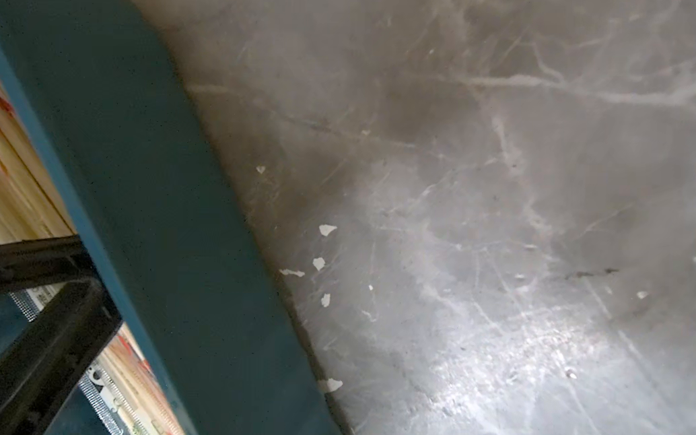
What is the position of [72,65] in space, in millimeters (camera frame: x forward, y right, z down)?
(124, -72, -36)

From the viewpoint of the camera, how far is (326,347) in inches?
6.75

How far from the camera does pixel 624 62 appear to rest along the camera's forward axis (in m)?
0.114

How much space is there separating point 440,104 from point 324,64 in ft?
0.127

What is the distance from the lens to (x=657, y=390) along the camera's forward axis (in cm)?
12.4

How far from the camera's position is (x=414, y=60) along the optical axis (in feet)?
0.441

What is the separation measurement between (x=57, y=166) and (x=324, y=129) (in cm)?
7.6

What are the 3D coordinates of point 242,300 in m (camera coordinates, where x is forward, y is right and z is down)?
(0.150, -0.035, 0.026)

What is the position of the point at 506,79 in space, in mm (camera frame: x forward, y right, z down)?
(125, 43, -34)

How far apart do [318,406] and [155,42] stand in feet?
0.443

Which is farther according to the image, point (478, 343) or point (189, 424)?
point (478, 343)

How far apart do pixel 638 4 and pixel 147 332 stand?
0.451ft

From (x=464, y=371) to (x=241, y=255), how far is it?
0.085 metres

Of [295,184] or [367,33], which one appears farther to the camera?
[295,184]

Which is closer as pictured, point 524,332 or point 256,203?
point 524,332

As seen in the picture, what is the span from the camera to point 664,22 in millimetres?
109

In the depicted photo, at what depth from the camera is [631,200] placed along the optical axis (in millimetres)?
118

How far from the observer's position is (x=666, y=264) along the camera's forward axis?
0.386ft

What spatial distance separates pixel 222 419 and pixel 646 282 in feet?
0.395

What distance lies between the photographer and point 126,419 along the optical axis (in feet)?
0.680

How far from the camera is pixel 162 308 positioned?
117 mm

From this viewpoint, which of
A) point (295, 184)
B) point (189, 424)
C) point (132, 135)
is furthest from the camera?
point (295, 184)

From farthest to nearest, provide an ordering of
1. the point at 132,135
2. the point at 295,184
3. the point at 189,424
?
the point at 295,184
the point at 132,135
the point at 189,424
